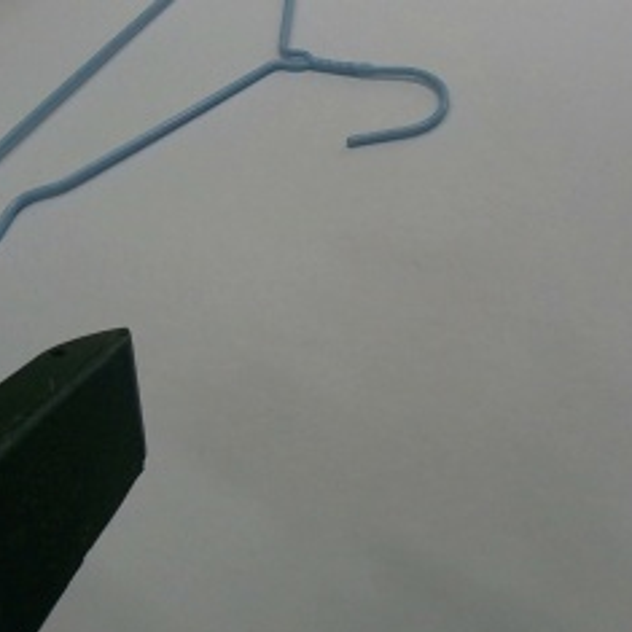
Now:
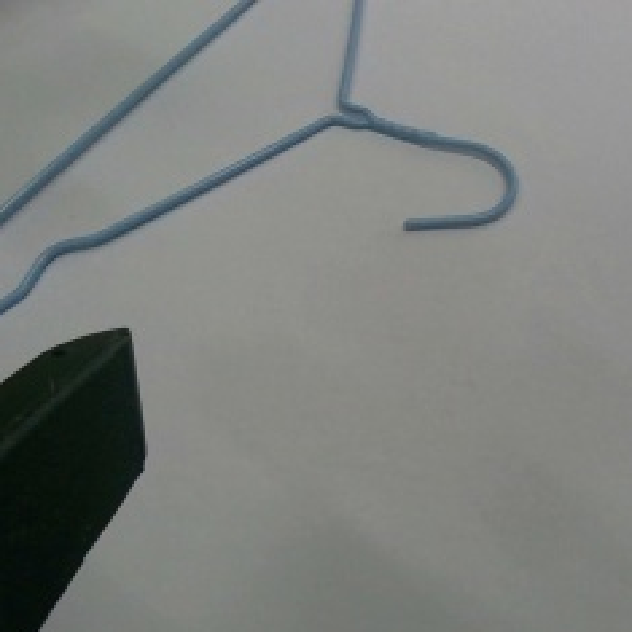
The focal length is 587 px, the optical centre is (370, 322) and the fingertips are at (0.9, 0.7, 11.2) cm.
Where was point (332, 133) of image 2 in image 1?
[275, 77]
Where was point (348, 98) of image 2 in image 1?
[288, 44]
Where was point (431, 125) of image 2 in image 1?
[366, 56]
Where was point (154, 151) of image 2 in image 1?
[111, 110]
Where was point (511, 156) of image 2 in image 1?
[442, 75]
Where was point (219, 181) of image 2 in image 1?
[173, 126]
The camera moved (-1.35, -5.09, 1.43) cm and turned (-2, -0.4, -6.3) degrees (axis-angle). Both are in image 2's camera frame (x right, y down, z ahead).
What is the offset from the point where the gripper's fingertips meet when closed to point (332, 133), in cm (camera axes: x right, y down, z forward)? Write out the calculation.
Match in image 1: (275, 77)
Lens distortion: small
Corrected for the turn = (275, 77) rotated by (2, 0.4, 6.3) degrees = (307, 44)
Parallax in y = 44 - 133 = -89 px
Pixels from centre = 44 - 322 = -278 px
Depth = (focal length * move down - pixels from centre * move ahead) / parallax = (587 * (-5.09) - (-278) * 1.43) / (-89) = (-2987.83 - (-397.54)) / (-89) = -2590.29 / (-89) = 29.1 cm
Right of the camera = (x - centre x) * depth / focal length = (332 - 370) * 29.1 / 587 = -1.9 cm
Down from the camera = (y - centre y) * depth / focal length = (133 - 322) * 29.1 / 587 = -9.4 cm
Offset = (right, down, depth) - fingertips = (-1.9, -9.4, 29.1) - (0.9, 0.7, 11.2) = (-2.8, -10.1, 17.9) cm
If I closed now, would that point be between the fingertips? no
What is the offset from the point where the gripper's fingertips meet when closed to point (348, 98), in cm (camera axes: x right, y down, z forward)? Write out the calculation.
Match in image 1: (288, 44)
Lens distortion: small
Corrected for the turn = (288, 44) rotated by (2, 0.4, 6.3) degrees = (323, 11)
Parallax in y = 11 - 98 = -87 px
Pixels from centre = 11 - 322 = -311 px
Depth = (focal length * move down - pixels from centre * move ahead) / parallax = (587 * (-5.09) - (-311) * 1.43) / (-87) = (-2987.83 - (-444.73)) / (-87) = -2543.1 / (-87) = 29.2 cm
Right of the camera = (x - centre x) * depth / focal length = (348 - 370) * 29.2 / 587 = -1.1 cm
Down from the camera = (y - centre y) * depth / focal length = (98 - 322) * 29.2 / 587 = -11.1 cm
Offset = (right, down, depth) - fingertips = (-1.1, -11.1, 29.2) - (0.9, 0.7, 11.2) = (-2.0, -11.8, 18.0) cm
If I closed now, would that point be between the fingertips? no
